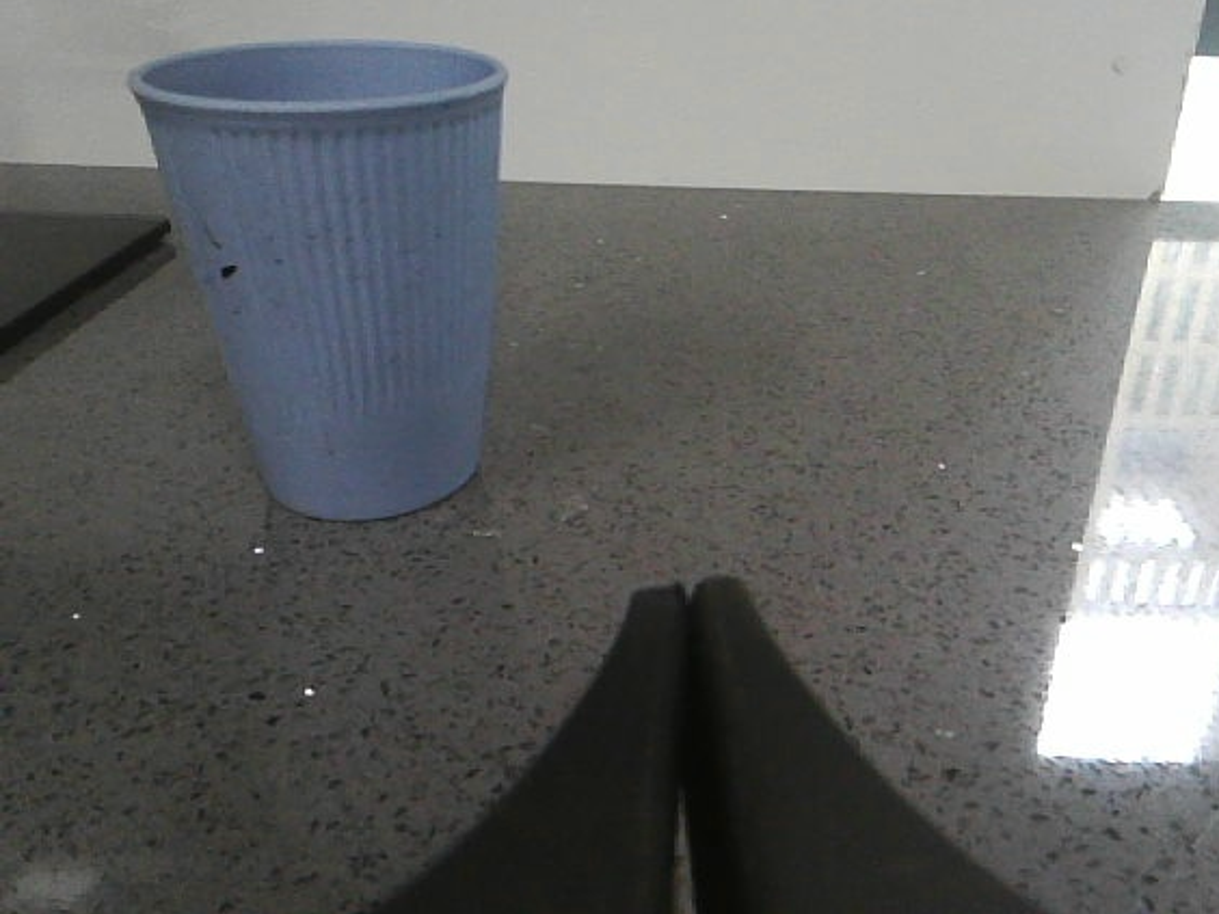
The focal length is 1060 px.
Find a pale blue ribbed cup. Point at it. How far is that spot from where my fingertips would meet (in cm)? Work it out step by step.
Where the fingertips would meet: pixel (706, 662), depth ≈ 11.7 cm
Pale blue ribbed cup: pixel (329, 169), depth ≈ 22.1 cm
Forward = object depth - fingertip depth = 22.1 - 11.7 = 10.4 cm
Right of the fingertips ≈ -7.8 cm
Down from the fingertips ≈ -7.5 cm
Total distance = √(forward² + right² + down²) = √(10.4² + (-7.8)² + (-7.5)²) = 15.0 cm
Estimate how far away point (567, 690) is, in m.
0.219
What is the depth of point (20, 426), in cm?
31.2
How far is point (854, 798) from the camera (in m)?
0.074
